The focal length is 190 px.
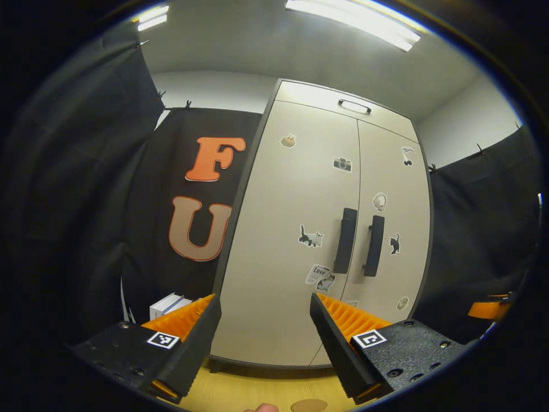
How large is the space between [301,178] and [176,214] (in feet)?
2.12

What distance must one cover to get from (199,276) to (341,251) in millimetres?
669

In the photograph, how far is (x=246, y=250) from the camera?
32.0 centimetres

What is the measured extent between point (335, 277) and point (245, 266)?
0.17 m

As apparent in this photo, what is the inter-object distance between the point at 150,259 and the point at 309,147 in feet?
2.79

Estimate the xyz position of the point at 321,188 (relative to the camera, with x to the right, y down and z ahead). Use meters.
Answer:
(0.095, -0.040, 0.358)

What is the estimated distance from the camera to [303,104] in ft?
1.43

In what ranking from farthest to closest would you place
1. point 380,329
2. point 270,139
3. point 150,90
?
point 150,90 → point 270,139 → point 380,329

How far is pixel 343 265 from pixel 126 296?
0.91 metres

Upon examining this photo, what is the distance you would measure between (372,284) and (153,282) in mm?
911

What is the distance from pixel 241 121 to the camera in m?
0.93

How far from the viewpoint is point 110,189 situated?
0.52 m

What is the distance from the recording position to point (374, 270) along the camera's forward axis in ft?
0.95

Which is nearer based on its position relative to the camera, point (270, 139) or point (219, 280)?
point (219, 280)

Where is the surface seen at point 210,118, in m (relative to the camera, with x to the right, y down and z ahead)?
(-0.377, -0.597, 0.926)

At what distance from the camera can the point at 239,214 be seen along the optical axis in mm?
338

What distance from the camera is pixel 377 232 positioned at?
0.31 metres

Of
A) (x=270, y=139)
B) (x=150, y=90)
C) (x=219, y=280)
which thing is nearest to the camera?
(x=219, y=280)

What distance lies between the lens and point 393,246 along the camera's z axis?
1.084ft

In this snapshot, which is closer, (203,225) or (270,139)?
(270,139)

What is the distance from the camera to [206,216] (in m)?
0.77

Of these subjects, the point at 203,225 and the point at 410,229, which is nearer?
the point at 410,229

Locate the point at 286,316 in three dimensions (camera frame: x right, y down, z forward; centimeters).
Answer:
(2.6, 23.8, 28.8)
